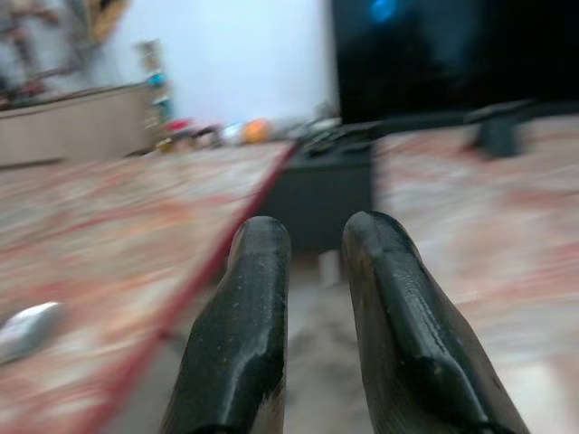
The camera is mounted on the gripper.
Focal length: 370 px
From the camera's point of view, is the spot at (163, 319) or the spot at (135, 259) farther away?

the spot at (135, 259)

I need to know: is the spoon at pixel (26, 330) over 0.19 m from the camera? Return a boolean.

true

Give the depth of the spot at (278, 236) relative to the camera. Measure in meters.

0.091 m

